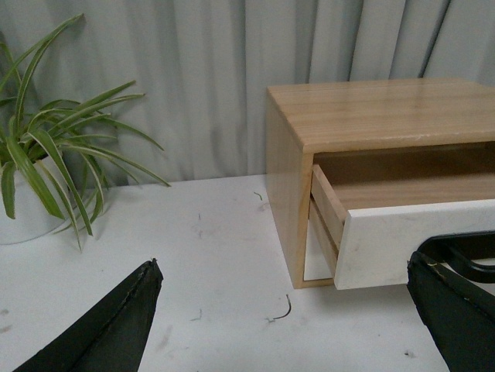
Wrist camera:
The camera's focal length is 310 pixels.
What direction, left or right, puts the gripper in line with the drawer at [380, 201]?
Right.
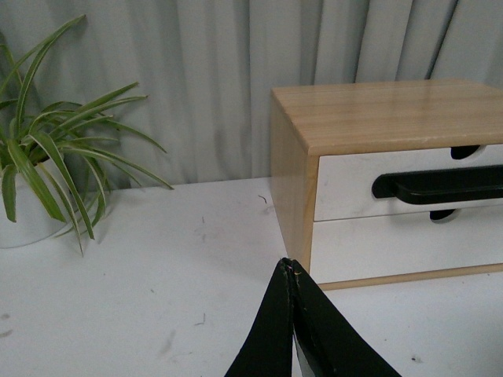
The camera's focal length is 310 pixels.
What direction, left or right, puts the gripper in line with the drawer at [346, 176]?
Right.
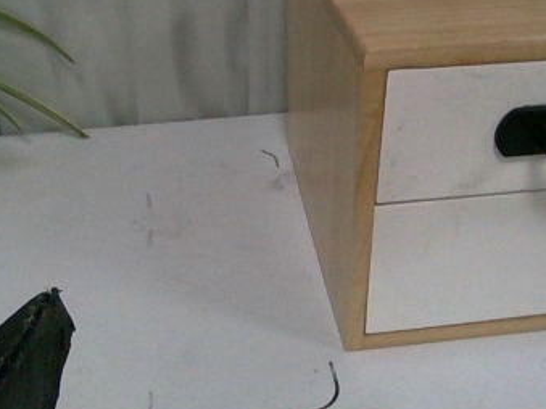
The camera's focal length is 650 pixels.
What direction, left or right, puts the gripper in line with the drawer at [445, 111]?
Right.
